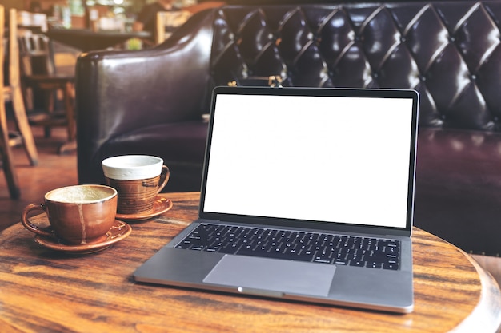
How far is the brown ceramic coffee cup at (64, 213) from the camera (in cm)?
70.4
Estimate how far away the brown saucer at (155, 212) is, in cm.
88.8
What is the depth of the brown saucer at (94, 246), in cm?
72.5
